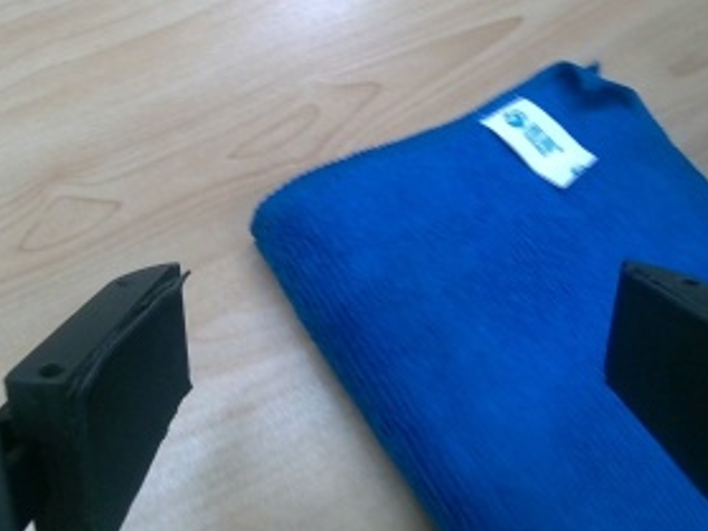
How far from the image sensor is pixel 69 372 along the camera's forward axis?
6.3cm

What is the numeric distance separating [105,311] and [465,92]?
163 mm

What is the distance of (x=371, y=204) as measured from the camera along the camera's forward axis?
0.167 meters

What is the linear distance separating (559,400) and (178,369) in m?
0.109

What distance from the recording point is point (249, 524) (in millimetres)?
135

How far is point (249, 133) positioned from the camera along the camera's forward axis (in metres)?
0.185

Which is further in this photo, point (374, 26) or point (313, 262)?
point (374, 26)

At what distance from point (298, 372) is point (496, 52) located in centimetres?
14.6

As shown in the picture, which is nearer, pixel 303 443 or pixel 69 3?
pixel 303 443

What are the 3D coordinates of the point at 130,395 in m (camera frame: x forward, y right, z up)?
(0.075, -0.031, -0.018)

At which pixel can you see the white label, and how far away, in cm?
[536, 143], 18.7 cm

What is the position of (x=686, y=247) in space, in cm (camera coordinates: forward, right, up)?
(18.0, 10.7, 0.6)

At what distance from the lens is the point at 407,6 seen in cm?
22.0

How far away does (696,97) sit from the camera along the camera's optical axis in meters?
0.215

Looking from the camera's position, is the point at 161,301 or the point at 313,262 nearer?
the point at 161,301

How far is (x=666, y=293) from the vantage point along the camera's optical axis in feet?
0.272

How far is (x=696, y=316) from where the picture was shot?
0.077 m

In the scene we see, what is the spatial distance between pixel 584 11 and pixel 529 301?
0.139 meters
